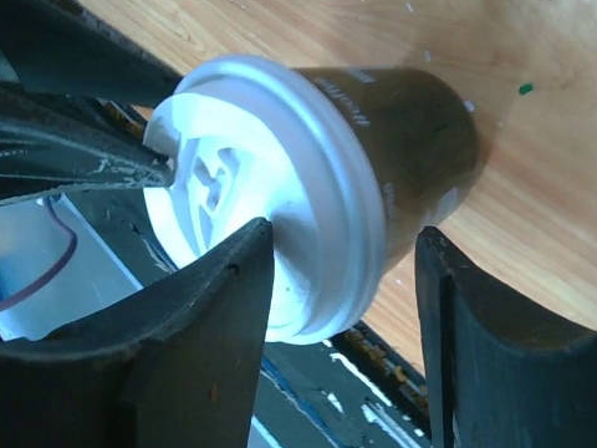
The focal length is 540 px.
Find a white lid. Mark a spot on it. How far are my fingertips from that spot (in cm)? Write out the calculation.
Where the fingertips would meet: pixel (344, 232), depth ≈ 14.9 cm
White lid: pixel (255, 136), depth ≈ 13.6 cm
Forward = object depth − fingertip depth = 13.6 − 14.9 = -1.3 cm
Right of the fingertips ≈ -2.2 cm
Down from the fingertips ≈ -2.6 cm
Straight-line distance = √(forward² + right² + down²) = √((-1.3)² + (-2.2)² + (-2.6)²) = 3.6 cm
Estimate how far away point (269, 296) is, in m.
0.136
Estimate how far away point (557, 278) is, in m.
0.209
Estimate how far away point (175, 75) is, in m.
0.175
